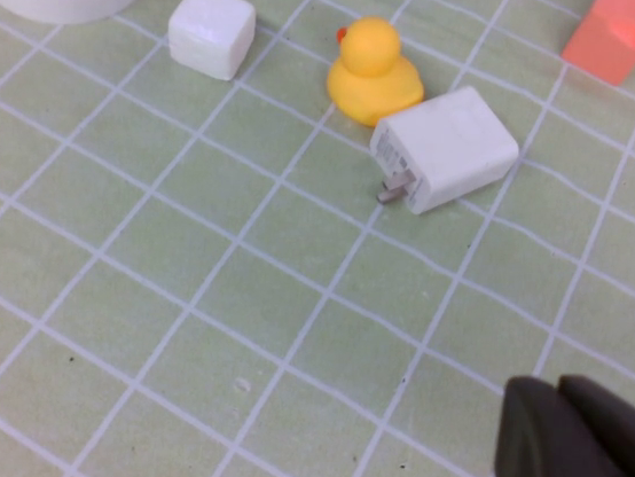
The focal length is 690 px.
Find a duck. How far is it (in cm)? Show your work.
Location: (374, 83)
Edges: (328, 92), (400, 54)
Size in pixels = √((400 − 328)² + (92 − 54)²) = 81 px
Real size ≈ 4.2 cm
Depth = focal length × real size / size in pixels = 690 × 4.2 / 81 = 35.8 cm
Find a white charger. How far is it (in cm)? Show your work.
Location: (443, 148)
Edges: (384, 172), (502, 124)
Size in pixels = √((502 − 384)² + (172 − 124)²) = 127 px
Real size ≈ 6.2 cm
Depth = focal length × real size / size in pixels = 690 × 6.2 / 127 = 33.7 cm
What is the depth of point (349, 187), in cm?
35.7
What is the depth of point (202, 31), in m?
0.356
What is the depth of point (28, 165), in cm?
34.1
